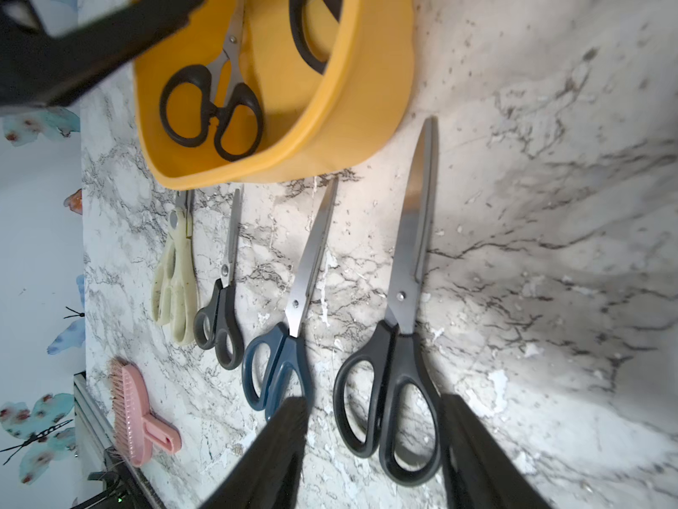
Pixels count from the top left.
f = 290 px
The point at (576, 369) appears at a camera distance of 103 millimetres.
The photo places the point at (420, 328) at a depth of 144 millimetres.
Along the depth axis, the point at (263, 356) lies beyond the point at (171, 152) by 48 millimetres.
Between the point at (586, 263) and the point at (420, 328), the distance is 75 millimetres.
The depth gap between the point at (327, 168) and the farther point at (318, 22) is 30 millimetres.
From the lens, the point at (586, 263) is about 99 millimetres away.
